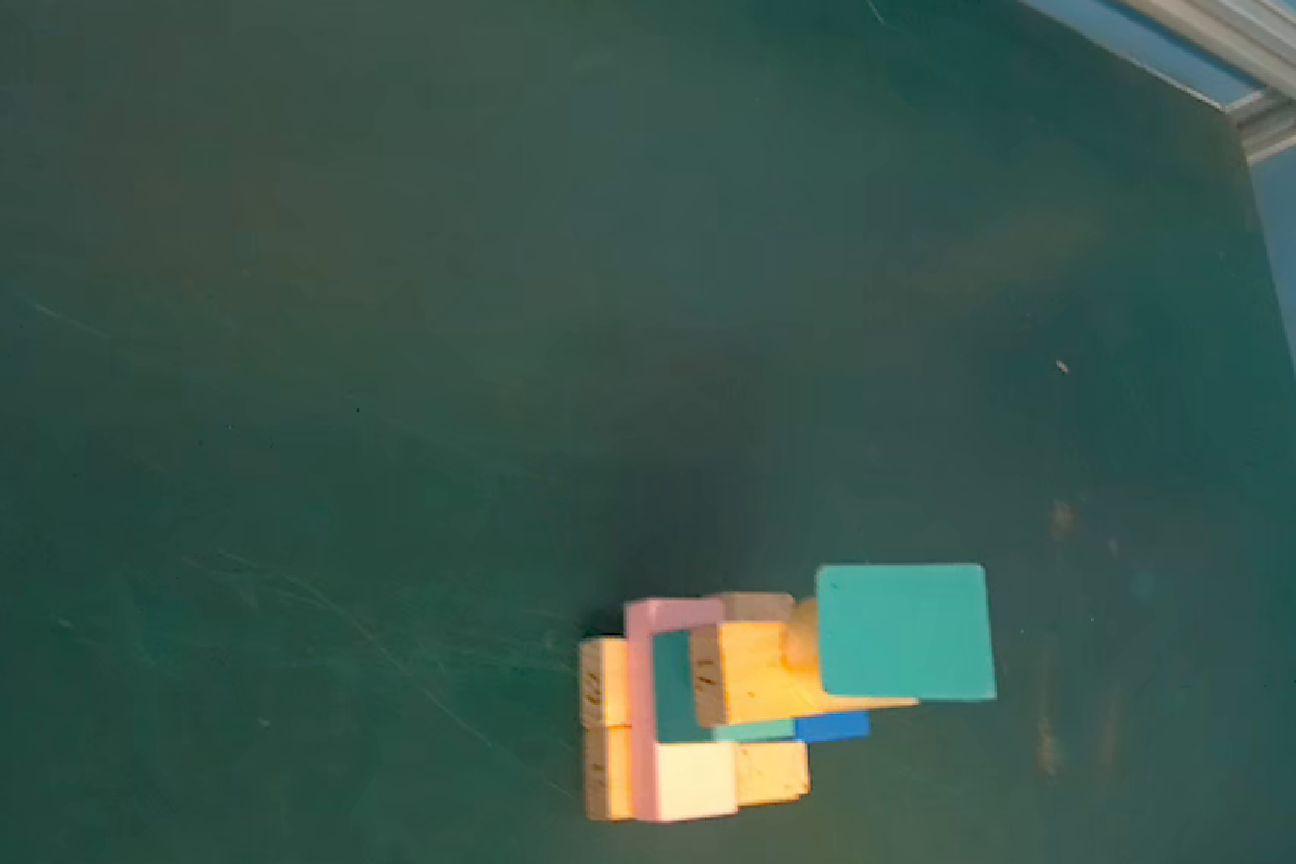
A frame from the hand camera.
Q: If crop_x is updated from the teal cube at (904,618)'s center x to the pink bar's center x, does the crop move toward the right or left?
A: Left.
Q: Of the pink bar and the teal cube at (904,618), how many sit further right in the photo than the teal cube at (904,618): one or none?
A: None.
